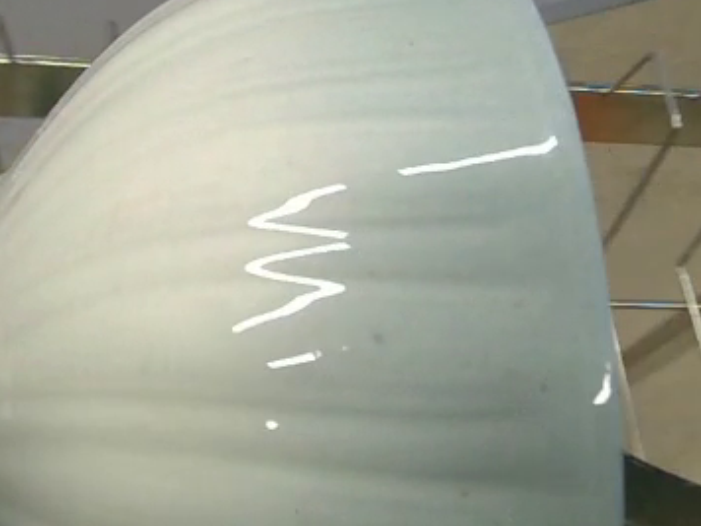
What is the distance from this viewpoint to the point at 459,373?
0.225 ft

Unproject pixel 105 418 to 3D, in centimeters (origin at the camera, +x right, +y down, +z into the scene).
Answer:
(-2.1, 1.3, 7.2)

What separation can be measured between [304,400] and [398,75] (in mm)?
31

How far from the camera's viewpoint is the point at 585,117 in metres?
0.27

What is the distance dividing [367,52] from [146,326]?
3.3cm

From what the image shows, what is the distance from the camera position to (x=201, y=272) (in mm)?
73

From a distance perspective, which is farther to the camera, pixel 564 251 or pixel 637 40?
pixel 637 40

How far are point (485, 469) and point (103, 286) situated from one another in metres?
0.04

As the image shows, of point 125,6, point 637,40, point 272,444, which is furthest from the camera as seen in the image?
point 637,40

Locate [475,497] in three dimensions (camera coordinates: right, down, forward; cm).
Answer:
(0.9, 1.8, 6.8)

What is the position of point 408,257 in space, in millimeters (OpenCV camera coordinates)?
(5, -1, 71)

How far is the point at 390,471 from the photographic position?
0.221 feet

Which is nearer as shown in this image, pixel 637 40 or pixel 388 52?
pixel 388 52

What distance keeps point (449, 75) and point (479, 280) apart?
0.02 meters

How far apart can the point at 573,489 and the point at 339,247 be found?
26 millimetres

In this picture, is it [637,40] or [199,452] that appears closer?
[199,452]

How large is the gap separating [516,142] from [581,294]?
1.4cm

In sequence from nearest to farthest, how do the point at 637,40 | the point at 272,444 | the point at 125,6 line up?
the point at 272,444, the point at 125,6, the point at 637,40

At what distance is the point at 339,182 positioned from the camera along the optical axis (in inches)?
2.90

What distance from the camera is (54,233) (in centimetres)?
8.2

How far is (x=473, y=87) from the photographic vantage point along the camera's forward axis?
0.256ft

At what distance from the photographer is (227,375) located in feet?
0.23

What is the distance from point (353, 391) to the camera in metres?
0.07
